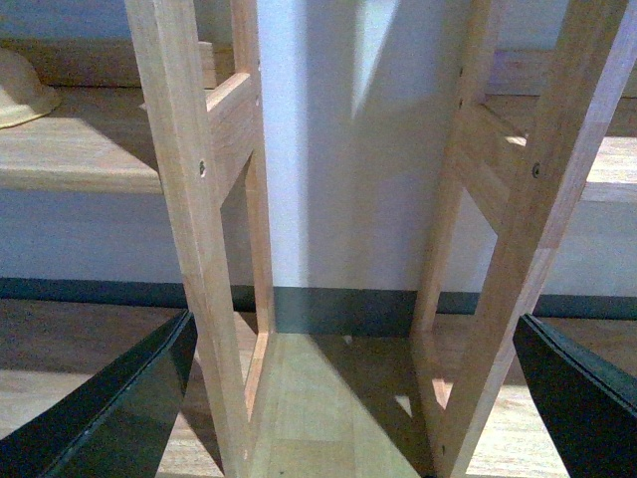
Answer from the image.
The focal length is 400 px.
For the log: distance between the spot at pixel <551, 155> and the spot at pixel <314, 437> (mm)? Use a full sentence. The vector from the spot at pixel <551, 155> to the spot at pixel <314, 437> has a length of 494 millimeters.
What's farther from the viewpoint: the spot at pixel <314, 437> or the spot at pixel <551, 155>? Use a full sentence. Of the spot at pixel <314, 437> and the spot at pixel <551, 155>, the one sitting further away is the spot at pixel <314, 437>.
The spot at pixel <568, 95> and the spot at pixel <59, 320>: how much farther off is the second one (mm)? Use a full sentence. Taking the spot at pixel <568, 95> as the reference, the spot at pixel <59, 320> is farther away by 445 millimeters.
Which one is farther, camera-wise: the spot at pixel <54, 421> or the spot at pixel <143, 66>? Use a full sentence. Of the spot at pixel <54, 421> and the spot at pixel <143, 66>, the more remote from the camera is the spot at pixel <143, 66>.
